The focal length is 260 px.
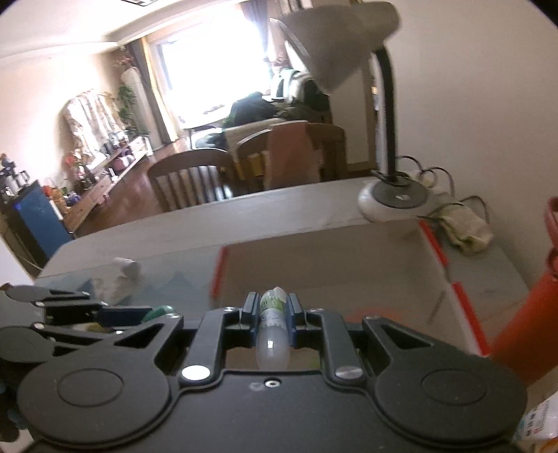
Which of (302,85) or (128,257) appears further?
(302,85)

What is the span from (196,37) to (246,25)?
35.48 inches

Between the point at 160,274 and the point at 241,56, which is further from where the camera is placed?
the point at 241,56

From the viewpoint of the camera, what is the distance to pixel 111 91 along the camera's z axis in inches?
125.57

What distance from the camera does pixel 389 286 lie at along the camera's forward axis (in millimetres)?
355

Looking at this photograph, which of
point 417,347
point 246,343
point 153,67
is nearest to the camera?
point 417,347

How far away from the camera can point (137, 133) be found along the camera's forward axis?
12.578 ft

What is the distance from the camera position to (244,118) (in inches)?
78.95

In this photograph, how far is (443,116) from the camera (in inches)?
20.07

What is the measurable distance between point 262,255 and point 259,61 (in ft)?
15.208

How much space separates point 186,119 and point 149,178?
3.971 meters

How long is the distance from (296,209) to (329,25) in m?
0.389

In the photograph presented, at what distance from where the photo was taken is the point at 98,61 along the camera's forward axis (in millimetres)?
2784

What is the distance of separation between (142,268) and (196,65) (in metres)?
4.621

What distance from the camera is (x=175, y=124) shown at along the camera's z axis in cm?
439.6

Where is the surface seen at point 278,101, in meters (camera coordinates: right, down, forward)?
(0.035, -1.434, 2.457)

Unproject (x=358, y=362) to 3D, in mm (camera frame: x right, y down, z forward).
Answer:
(22, 33, 60)

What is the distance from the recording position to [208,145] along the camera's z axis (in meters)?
2.398

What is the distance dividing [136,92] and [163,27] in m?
1.310

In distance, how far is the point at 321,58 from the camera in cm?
24.4

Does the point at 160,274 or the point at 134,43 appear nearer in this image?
the point at 160,274

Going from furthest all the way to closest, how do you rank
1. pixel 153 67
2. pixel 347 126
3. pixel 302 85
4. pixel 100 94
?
1. pixel 153 67
2. pixel 100 94
3. pixel 347 126
4. pixel 302 85

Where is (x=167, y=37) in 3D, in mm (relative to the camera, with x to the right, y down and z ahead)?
(-1909, -3575, 3308)
